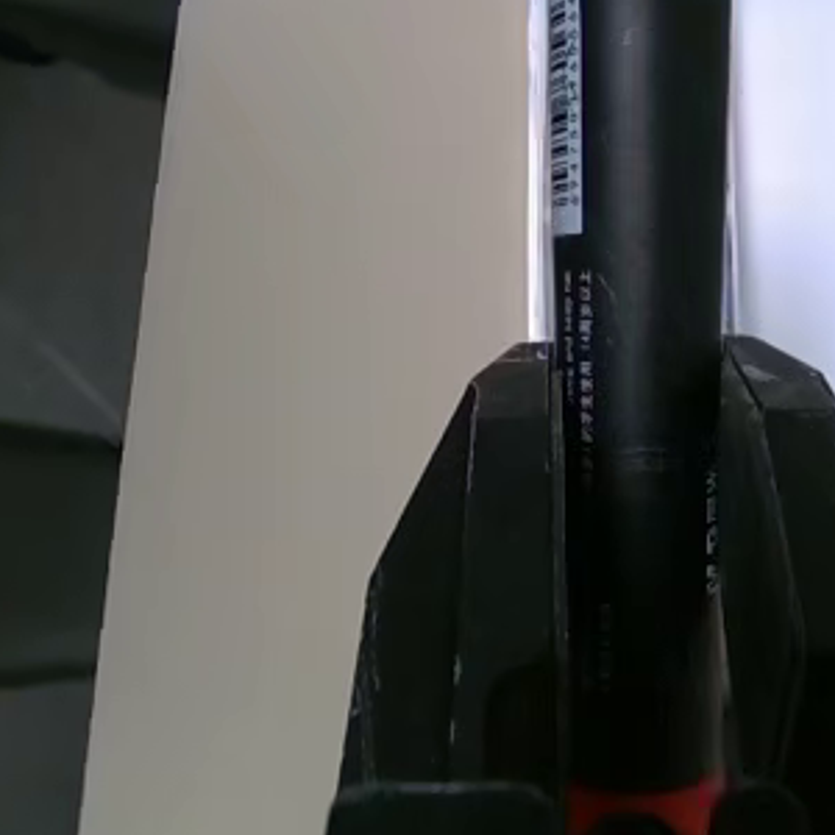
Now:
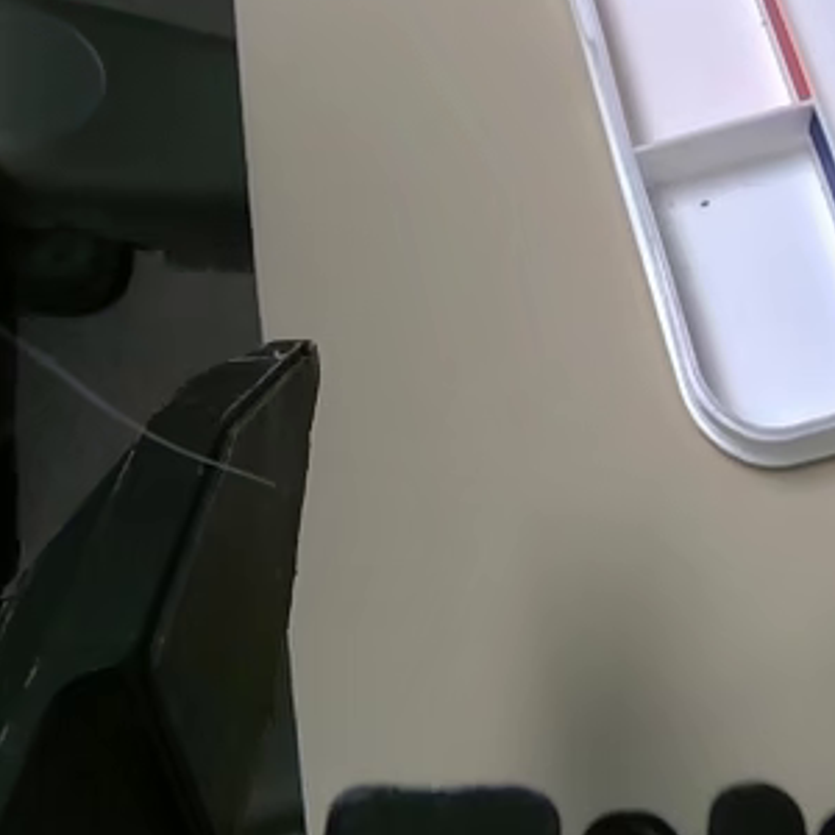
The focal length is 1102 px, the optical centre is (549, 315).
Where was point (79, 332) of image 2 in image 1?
[18, 80]
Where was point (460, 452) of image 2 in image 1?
[314, 458]
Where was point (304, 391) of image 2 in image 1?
on the gripper
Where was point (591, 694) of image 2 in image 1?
hidden
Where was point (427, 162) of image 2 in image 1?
[350, 154]
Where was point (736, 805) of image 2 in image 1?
on the gripper
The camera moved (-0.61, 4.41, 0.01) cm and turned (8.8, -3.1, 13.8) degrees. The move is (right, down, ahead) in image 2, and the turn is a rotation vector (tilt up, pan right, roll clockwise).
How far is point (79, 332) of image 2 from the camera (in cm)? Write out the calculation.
In image 1: (18, 80)
Lens distortion: small
Without the rotation = (18, 80) rotated by (-8.8, 3.1, -13.8) degrees = (76, 375)
Shift in y = 375 − 332 = 43 px
Pixels from centre = 375 − 315 = 60 px
Depth = (focal length × move down − pixels from centre × move ahead) ÷ shift = (1102 × 4.41 − 60 × 0.01) ÷ 43 = (4859.82 − 0.6) ÷ 43 = 4859.22 ÷ 43 = 113.0 cm
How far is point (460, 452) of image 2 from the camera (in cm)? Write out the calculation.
In image 1: (314, 458)
Lens distortion: small
Without the rotation = (314, 458) rotated by (-8.8, 3.1, -13.8) degrees = (430, 678)
Shift in y = 678 − 452 = 226 px
Pixels from centre = 678 − 315 = 363 px
Depth = (focal length × move down − pixels from centre × move ahead) ÷ shift = (1102 × 4.41 − 363 × 0.01) ÷ 226 = (4859.82 − 3.63) ÷ 226 = 4856.19 ÷ 226 = 21.5 cm
